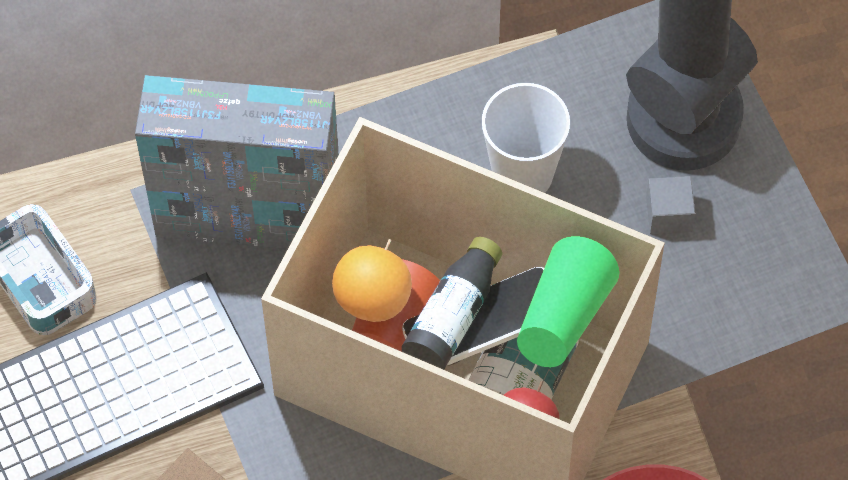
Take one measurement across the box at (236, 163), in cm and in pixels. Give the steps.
Actual size ≈ 17.6 cm
Opposite edges: (139, 155), (329, 171)
Apparent size = √((329 − 139)² + (171 − 155)²) = 191 px
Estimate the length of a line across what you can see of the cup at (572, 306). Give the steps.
Actual size ≈ 5.7 cm
Opposite edges: (538, 284), (591, 319)
Apparent size = √((591 − 538)² + (319 − 284)²) = 64 px
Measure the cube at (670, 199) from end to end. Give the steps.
Actual size ≈ 5.4 cm
Opposite edges: (669, 177), (672, 232)
Apparent size = √((672 − 669)² + (232 − 177)²) = 55 px
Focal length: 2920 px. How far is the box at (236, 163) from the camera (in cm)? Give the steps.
Depth = focal length × actual size ÷ apparent size = 2920 × 17.6 ÷ 191 = 269.1 cm
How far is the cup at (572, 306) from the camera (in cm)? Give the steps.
Depth = focal length × actual size ÷ apparent size = 2920 × 5.7 ÷ 64 = 260.1 cm
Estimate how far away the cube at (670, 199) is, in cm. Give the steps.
Depth = focal length × actual size ÷ apparent size = 2920 × 5.4 ÷ 55 = 286.7 cm
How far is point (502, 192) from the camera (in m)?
2.63
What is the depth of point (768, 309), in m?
2.80
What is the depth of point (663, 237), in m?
2.84
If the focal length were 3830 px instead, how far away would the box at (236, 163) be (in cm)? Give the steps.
Depth = focal length × actual size ÷ apparent size = 3830 × 17.6 ÷ 191 = 352.9 cm
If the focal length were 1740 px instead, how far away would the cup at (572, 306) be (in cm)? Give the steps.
Depth = focal length × actual size ÷ apparent size = 1740 × 5.7 ÷ 64 = 155.0 cm
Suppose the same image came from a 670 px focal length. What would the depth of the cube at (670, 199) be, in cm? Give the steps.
Depth = focal length × actual size ÷ apparent size = 670 × 5.4 ÷ 55 = 65.8 cm
